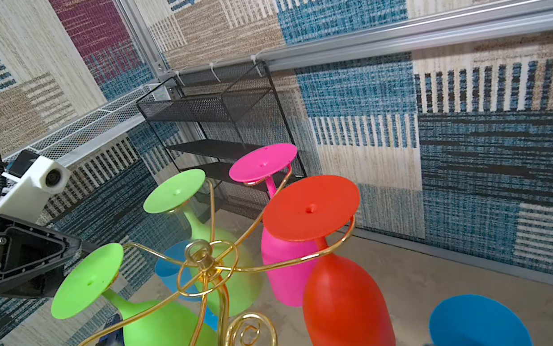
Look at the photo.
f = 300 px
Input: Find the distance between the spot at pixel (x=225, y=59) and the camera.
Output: About 25 in.
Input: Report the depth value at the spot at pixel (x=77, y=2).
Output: About 27 in.
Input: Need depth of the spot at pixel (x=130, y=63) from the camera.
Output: About 31 in.
